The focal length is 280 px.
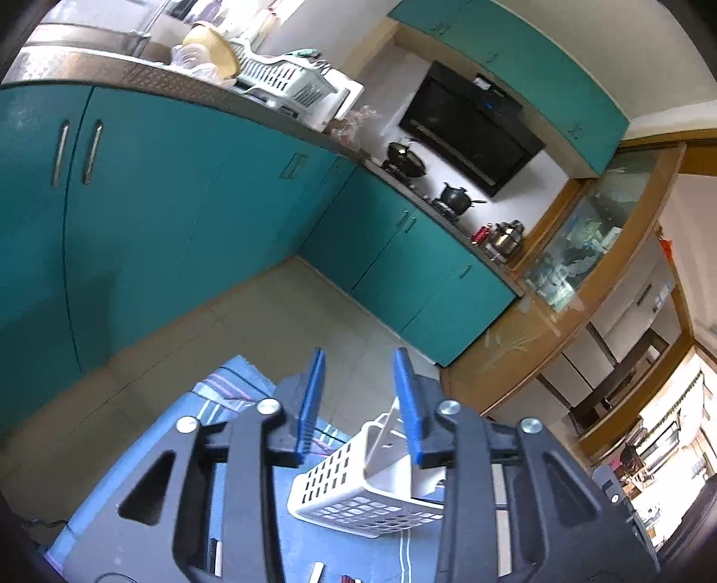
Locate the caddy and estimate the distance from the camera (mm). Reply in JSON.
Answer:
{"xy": [354, 489], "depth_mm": 181}

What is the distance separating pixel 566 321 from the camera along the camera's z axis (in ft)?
3.365

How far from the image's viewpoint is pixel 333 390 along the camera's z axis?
1135 millimetres

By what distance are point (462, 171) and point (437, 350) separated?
1.312 m

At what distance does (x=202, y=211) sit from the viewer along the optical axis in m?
0.619

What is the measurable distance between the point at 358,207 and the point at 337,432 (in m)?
1.428

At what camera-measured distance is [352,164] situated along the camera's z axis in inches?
57.47

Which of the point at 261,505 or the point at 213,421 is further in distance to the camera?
the point at 213,421

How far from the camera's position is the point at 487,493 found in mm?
49

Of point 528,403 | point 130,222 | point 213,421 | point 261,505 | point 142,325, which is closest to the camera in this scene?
point 261,505

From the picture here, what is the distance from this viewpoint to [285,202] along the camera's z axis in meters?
1.060

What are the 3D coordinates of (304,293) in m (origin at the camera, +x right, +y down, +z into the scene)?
(-0.311, 0.047, 1.544)

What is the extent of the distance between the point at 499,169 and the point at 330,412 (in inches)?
72.78

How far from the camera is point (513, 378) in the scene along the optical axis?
1138 millimetres

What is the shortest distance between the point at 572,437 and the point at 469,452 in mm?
4389

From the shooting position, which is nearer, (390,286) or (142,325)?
(142,325)

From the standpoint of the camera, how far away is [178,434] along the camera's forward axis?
6.3 cm

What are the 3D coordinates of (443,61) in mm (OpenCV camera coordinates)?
(622, -1649, 1458)
